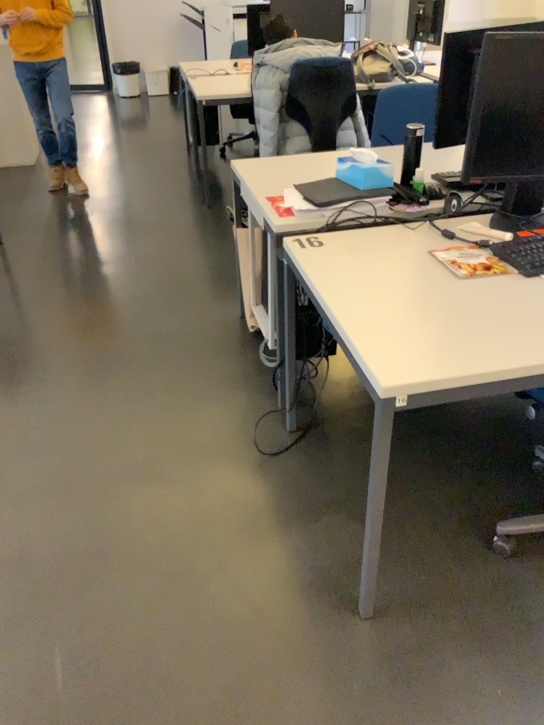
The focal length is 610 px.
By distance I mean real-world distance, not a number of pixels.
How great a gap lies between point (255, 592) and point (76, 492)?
2.28ft

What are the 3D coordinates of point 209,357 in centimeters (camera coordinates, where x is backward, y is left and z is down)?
(-263, 27, 1)

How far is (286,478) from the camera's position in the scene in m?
1.99

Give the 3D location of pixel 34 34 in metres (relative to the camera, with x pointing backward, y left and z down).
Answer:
(-4.12, 1.60, -2.17)

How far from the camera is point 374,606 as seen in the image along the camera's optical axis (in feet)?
5.10

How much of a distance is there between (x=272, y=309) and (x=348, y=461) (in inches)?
23.0

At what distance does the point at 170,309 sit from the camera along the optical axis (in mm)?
3021

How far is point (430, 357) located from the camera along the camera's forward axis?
1242 millimetres

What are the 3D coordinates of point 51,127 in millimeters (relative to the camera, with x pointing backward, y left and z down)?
(-4355, 1575, -1628)

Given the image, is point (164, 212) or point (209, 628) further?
point (164, 212)

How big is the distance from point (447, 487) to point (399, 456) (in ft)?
0.67

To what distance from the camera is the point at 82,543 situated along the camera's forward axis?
177 centimetres

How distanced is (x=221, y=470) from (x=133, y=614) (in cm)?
57

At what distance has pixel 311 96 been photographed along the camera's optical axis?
3.59 m

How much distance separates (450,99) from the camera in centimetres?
210

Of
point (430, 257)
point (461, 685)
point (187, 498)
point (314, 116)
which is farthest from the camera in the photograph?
point (314, 116)

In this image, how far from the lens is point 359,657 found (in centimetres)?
146

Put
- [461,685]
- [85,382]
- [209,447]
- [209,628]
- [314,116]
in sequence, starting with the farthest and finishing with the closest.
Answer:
[314,116] > [85,382] > [209,447] > [209,628] > [461,685]

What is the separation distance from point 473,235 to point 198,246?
2.18 meters

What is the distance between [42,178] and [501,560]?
15.1 ft

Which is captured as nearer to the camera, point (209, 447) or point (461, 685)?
point (461, 685)

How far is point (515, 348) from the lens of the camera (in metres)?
1.27

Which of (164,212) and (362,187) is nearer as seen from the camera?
(362,187)
